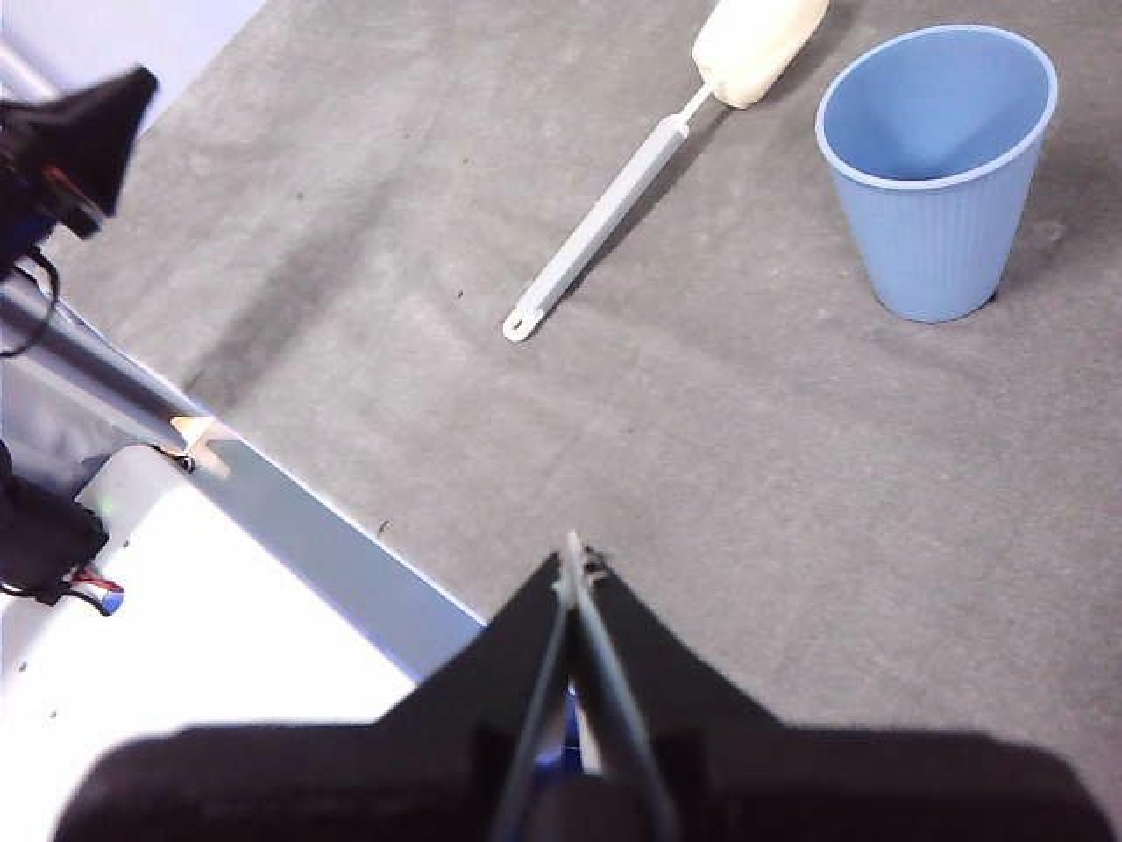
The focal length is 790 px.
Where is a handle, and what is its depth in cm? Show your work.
Location: (554, 279)
Edge pixels: (507, 338), (682, 118)
Size in the image = sqrt((682 - 507)^2 + (338 - 118)^2) = 281 px
Actual size ≈ 16.4 cm
Depth = focal length * actual size / size in the image = 790 * 16.4 / 281 = 46.1 cm
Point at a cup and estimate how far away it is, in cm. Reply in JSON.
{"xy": [930, 127], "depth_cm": 34.3}
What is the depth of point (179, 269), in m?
0.63
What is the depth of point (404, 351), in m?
0.50
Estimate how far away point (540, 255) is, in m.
0.49
